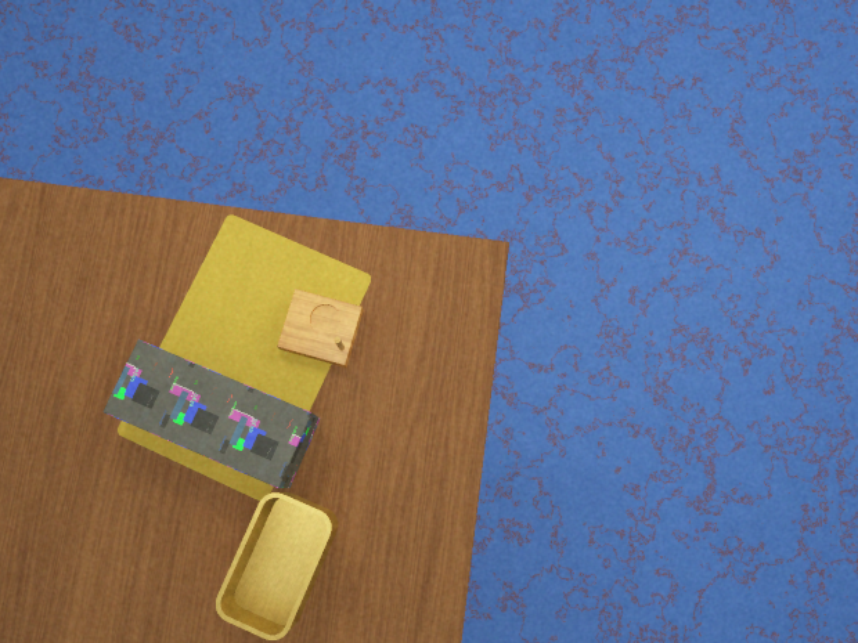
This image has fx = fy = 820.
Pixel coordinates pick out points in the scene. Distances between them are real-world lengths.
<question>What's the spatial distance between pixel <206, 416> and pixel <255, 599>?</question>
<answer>Approx. 247 millimetres</answer>
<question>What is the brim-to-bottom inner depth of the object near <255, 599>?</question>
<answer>Approx. 74 millimetres</answer>
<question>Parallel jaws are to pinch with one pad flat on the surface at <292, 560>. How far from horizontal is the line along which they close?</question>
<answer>Approx. 90 degrees</answer>
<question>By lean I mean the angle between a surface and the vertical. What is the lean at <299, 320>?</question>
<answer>Approx. 90 degrees</answer>
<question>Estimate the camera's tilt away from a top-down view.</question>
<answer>Approx. 11 degrees</answer>
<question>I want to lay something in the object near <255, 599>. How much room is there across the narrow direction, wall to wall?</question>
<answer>Approx. 84 millimetres</answer>
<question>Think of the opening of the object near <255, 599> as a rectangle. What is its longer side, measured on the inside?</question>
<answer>Approx. 150 millimetres</answer>
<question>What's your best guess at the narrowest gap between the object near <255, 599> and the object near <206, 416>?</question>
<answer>Approx. 6 millimetres</answer>
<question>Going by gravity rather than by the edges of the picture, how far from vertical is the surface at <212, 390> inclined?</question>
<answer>Approx. 90 degrees</answer>
